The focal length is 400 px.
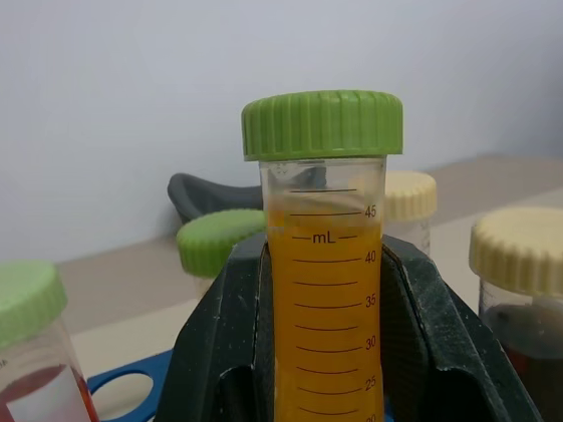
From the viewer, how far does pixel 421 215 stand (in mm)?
153

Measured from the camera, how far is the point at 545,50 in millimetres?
786

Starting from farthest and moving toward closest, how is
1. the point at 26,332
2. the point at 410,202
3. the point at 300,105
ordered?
1. the point at 410,202
2. the point at 26,332
3. the point at 300,105

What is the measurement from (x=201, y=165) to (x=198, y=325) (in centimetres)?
47.7

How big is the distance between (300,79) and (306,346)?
52.4 centimetres

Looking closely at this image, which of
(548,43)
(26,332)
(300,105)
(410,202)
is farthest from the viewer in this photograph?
(548,43)

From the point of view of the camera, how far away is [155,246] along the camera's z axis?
478 millimetres

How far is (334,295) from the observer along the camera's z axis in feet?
0.27

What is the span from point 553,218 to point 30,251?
0.52 meters

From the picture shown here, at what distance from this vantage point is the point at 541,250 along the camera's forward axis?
104mm

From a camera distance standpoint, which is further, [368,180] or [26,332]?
[26,332]

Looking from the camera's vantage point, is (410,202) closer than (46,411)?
No

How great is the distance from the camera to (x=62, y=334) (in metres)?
0.12

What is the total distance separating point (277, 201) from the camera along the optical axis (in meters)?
0.08

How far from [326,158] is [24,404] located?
0.12m

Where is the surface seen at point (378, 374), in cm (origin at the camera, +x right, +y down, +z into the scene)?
(2.2, 3.7, 8.9)

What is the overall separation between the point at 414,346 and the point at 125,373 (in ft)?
0.58

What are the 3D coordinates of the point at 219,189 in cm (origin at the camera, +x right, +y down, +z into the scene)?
(-7.8, -2.6, 50.5)

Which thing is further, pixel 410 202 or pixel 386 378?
pixel 410 202

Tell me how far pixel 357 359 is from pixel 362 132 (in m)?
0.05

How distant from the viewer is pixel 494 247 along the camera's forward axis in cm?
10.8

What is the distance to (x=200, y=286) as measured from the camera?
156 mm

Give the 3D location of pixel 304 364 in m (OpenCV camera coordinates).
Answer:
(0.005, 0.034, 0.087)
